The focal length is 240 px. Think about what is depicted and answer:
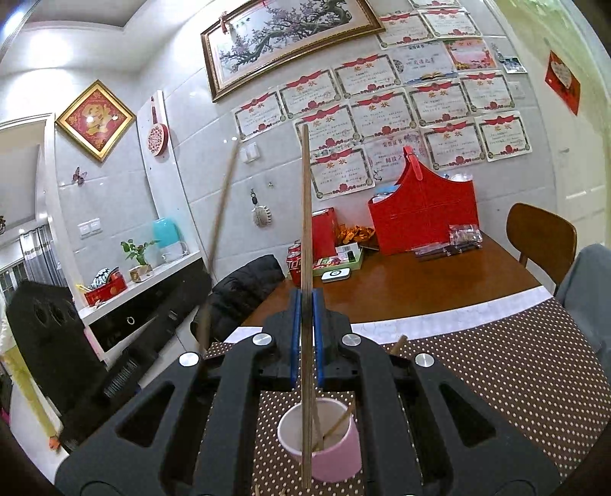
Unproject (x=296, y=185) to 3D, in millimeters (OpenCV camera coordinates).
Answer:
(-48, -238, 1106)

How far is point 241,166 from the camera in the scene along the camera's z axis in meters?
1.172

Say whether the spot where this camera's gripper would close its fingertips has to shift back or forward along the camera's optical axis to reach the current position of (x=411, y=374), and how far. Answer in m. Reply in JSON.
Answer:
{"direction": "back", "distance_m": 0.068}

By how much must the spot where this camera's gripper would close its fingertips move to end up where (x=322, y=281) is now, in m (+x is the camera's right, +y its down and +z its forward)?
(0.053, 0.126, 0.684)

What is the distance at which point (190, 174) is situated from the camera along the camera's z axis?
1.301m

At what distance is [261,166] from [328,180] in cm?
35.1

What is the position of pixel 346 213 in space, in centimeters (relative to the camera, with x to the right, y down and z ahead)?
(18.4, -9.8, 106.5)

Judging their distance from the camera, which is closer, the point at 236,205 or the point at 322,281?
the point at 322,281

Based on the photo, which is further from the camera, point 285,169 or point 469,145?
point 285,169

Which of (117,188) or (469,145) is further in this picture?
(117,188)

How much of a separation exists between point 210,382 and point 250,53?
4.506 feet

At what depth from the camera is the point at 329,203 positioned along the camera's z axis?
1080 millimetres

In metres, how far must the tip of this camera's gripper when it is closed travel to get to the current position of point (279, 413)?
0.325

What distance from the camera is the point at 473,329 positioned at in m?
0.335

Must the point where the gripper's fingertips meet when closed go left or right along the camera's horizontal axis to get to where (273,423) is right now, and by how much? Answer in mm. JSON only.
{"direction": "left", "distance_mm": 55}

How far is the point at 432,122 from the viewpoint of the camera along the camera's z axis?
81.5 centimetres

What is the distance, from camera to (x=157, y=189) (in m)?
1.404

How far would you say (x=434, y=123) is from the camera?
2.674ft

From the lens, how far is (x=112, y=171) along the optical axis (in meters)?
1.138

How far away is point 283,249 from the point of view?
1.230 metres

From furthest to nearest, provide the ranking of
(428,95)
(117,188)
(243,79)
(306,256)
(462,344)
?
(117,188), (243,79), (428,95), (462,344), (306,256)

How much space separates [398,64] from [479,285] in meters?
0.934

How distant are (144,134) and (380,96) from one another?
1.575 m

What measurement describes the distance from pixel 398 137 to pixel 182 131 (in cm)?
124.7

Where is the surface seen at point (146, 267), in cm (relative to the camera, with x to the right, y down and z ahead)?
(-86.6, 17.3, 105.1)

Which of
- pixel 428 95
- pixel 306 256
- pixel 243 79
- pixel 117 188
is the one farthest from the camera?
pixel 117 188

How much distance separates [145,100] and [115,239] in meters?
1.084
